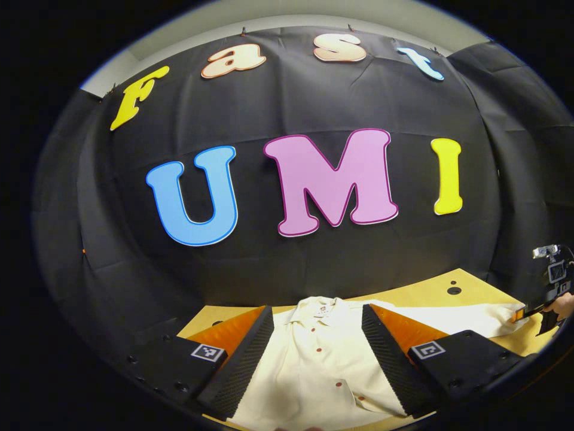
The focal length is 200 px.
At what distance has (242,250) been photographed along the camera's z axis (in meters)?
0.579

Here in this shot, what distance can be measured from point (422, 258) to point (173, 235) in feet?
2.842

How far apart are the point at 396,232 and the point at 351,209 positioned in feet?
0.581

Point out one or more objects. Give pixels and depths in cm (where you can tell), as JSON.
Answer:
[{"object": "cream button-up shirt", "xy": [316, 371]}, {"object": "wooden table", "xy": [430, 293], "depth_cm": 46.0}]

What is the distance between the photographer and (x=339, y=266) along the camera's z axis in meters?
0.566

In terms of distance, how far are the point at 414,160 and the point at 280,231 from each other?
46.8 cm

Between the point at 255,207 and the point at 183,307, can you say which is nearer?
the point at 255,207

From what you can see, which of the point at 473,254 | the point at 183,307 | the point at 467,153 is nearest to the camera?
the point at 467,153

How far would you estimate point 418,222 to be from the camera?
503 millimetres

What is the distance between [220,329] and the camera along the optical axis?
0.096 metres

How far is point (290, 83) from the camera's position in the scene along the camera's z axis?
434 millimetres

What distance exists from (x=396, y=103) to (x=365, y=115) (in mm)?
128

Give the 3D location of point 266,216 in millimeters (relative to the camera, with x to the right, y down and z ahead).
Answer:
(-59, 3, 541)

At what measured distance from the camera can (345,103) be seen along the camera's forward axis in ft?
1.429

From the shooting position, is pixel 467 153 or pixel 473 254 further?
pixel 473 254

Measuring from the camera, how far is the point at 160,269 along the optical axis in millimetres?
639

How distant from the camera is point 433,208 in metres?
0.484

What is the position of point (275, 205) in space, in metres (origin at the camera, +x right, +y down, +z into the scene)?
(-0.031, -0.033, 0.530)
